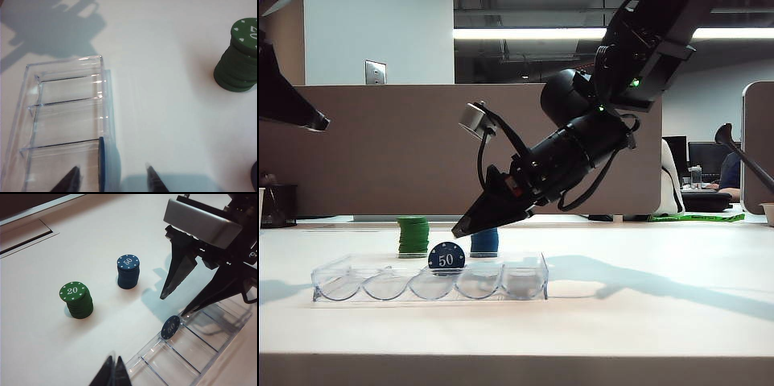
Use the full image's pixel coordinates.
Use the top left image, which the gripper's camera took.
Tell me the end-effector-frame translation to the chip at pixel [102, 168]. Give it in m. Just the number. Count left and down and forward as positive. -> [0.011, 0.030, 0.021]
